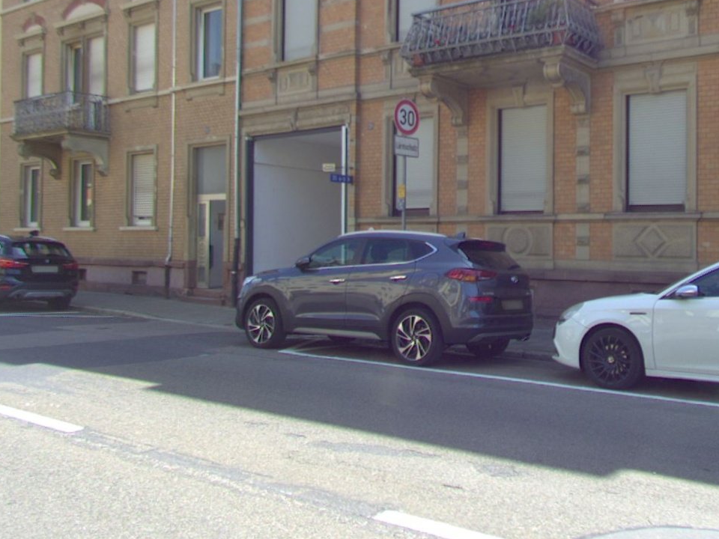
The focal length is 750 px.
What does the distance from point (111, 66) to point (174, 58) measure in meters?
2.84

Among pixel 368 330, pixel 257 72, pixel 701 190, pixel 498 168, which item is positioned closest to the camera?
pixel 368 330

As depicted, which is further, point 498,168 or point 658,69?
point 498,168

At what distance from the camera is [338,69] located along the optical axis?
15.0m

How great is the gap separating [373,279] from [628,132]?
16.2ft

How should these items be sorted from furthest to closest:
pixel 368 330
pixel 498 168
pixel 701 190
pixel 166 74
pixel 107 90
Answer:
pixel 107 90 → pixel 166 74 → pixel 498 168 → pixel 701 190 → pixel 368 330

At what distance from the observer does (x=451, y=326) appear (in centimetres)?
872

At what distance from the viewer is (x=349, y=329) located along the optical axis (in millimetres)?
9816

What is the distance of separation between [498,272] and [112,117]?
14736 mm

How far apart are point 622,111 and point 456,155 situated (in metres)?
3.23

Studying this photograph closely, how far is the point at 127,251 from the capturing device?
20.3m

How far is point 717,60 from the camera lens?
33.4ft

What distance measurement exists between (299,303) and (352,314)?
95 cm

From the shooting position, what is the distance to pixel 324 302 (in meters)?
10.0

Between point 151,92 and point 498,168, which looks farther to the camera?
point 151,92

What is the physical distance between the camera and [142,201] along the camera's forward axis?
2008cm

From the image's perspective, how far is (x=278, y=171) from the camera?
57.6ft

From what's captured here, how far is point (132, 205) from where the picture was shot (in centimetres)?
2023

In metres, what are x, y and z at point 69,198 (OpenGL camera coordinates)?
(-7.92, 1.98, -22.07)

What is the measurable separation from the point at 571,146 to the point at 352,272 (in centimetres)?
459

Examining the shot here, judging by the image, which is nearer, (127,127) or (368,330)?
(368,330)

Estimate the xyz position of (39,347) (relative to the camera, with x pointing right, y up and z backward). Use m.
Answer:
(-4.06, -0.96, -10.49)

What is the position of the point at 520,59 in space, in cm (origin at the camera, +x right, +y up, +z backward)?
(250, 319, -1127)
